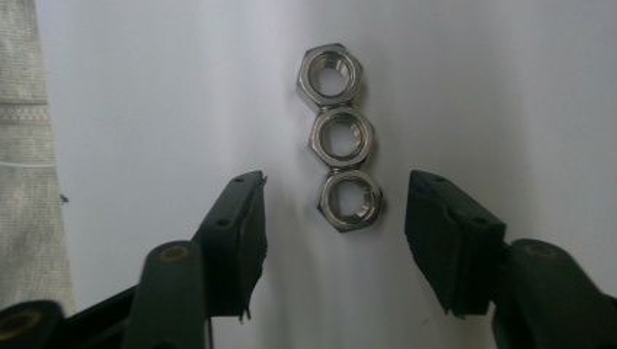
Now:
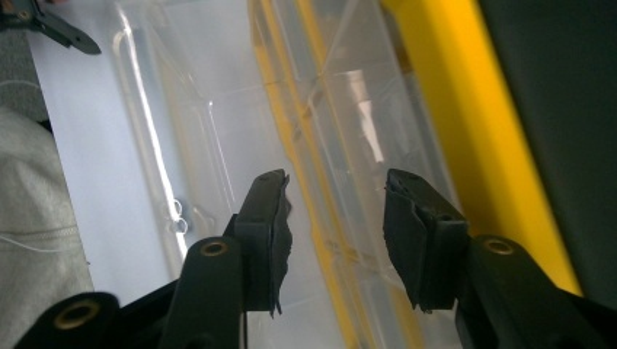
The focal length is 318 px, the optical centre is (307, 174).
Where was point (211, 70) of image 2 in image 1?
out of view
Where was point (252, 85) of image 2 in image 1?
out of view
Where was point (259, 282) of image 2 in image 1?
on the gripper
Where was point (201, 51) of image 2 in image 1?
out of view
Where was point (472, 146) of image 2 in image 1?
moved
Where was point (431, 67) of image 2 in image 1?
out of view
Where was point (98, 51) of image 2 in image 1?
out of view
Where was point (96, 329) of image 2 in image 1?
on the gripper
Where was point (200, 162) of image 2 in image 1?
out of view
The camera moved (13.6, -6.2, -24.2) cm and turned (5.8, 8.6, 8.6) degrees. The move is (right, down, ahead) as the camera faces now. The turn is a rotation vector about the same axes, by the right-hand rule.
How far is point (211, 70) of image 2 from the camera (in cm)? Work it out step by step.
Same point in image 1: out of view, so can't triangulate
Depth ~ 38.4 cm
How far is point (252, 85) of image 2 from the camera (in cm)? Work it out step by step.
Same point in image 1: out of view, so can't triangulate
Depth ~ 38.9 cm
